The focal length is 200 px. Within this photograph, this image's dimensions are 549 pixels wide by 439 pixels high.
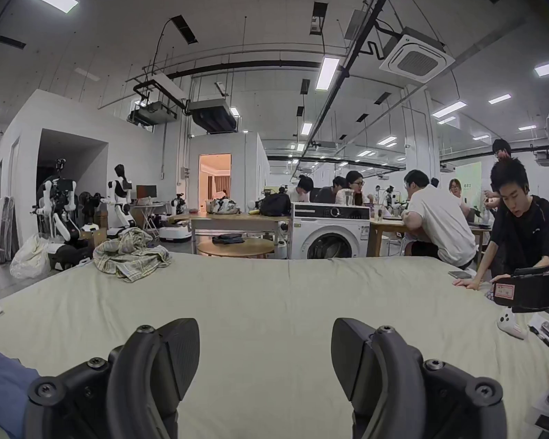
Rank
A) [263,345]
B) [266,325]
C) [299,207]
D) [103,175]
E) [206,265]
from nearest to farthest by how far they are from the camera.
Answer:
[263,345]
[266,325]
[206,265]
[299,207]
[103,175]

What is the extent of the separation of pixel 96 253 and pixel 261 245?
139.8 cm

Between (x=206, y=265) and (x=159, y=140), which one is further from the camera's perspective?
(x=159, y=140)

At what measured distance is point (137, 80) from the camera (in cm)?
322.8

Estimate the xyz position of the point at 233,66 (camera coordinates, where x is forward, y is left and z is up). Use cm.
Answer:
(320.0, 77.3, 315.3)

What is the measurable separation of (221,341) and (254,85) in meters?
7.730

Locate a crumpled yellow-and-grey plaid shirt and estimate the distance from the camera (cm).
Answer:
(131,258), 66.2 cm

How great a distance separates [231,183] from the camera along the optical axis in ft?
20.432

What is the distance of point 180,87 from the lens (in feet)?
16.029

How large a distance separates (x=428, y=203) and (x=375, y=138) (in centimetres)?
799.2

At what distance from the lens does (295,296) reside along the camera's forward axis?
23.00 inches

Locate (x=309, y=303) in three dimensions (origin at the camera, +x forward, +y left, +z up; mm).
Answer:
(531, -104, -243)

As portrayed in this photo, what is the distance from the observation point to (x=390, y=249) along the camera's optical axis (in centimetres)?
245.0

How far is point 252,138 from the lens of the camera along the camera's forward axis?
20.198 feet

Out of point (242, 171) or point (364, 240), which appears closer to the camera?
point (364, 240)

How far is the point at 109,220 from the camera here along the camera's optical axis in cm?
360.0

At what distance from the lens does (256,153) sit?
624.6 centimetres

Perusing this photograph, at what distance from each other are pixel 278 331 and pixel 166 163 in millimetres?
6373
